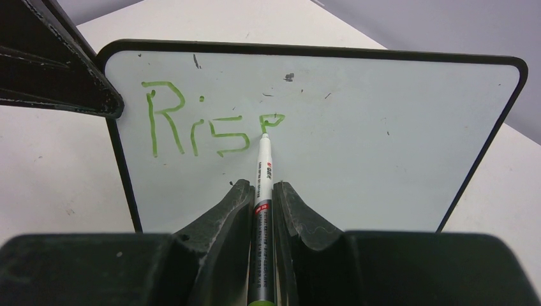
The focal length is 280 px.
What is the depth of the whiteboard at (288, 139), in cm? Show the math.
Real size ≈ 29.1 cm
Endpoints: (111, 135), (488, 145)
Size in pixels = √((488 − 111)² + (145 − 135)²) = 377 px
Distance from the camera = focal length × real size / size in pixels = 280 × 29.1 / 377 = 21.6 cm
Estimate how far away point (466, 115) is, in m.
0.211
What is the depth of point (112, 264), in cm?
3.0
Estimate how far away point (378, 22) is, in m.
0.548
